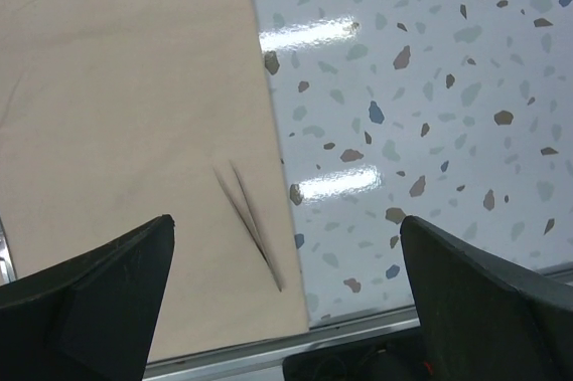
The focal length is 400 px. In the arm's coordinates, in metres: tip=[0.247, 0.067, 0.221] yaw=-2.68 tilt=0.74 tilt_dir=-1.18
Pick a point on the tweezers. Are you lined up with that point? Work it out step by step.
Tweezers: pixel (250, 223)
Where the gripper would land, going straight down: (274, 167)
Error right in the picture: about -0.022 m
Error up in the picture: about -0.053 m
Picture right, in the arm's axes = (cos(yaw), sin(yaw)) = (cos(-2.68), sin(-2.68)) = (-0.895, -0.445)
Picture up, in the arm's axes = (-sin(yaw), cos(yaw)) = (0.445, -0.895)
Move = error right * picture right + error up * picture up = -0.022 * (-0.895, -0.445) + (-0.053) * (0.445, -0.895) = (-0.004, 0.057) m
Goal = tip + move = (0.247, 0.067) + (-0.004, 0.057) = (0.243, 0.124) m
Distance to move = sqrt((-0.004)^2 + 0.057^2) = 0.057 m
Lined up (within 0.02 m)? 0.057 >= 0.02, so no
